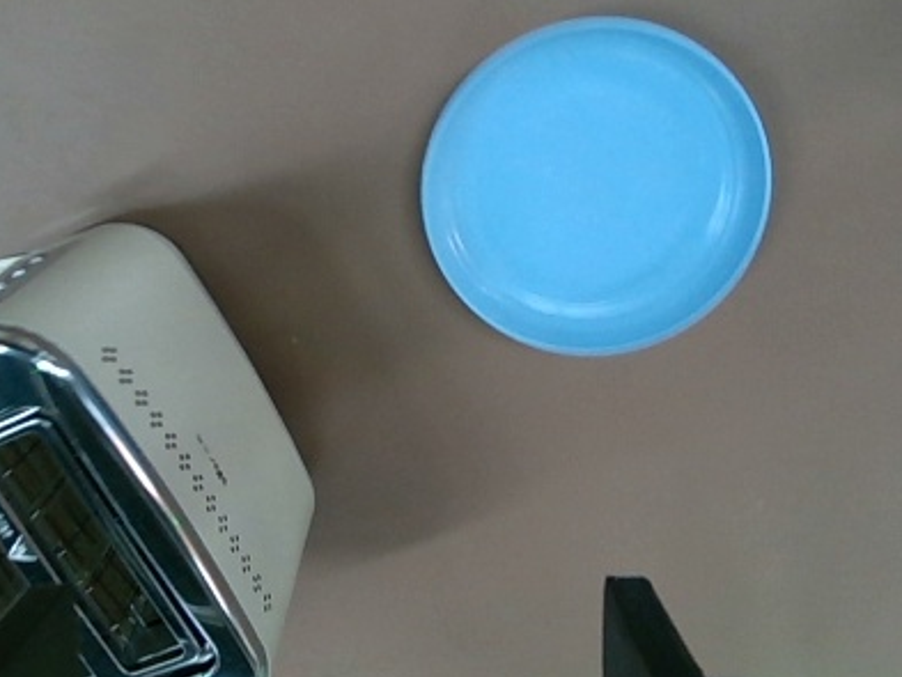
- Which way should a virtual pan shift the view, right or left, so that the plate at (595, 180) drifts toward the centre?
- right
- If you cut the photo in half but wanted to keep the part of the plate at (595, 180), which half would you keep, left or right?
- right
